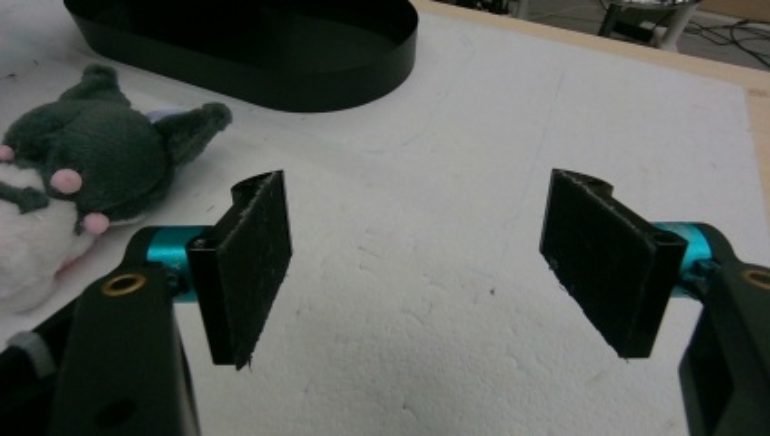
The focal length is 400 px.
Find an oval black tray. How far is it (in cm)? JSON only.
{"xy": [295, 55], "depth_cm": 30.8}
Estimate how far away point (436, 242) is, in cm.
19.3
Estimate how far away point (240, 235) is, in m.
0.081
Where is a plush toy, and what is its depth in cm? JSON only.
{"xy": [91, 155], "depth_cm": 16.5}
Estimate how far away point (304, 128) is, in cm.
25.1
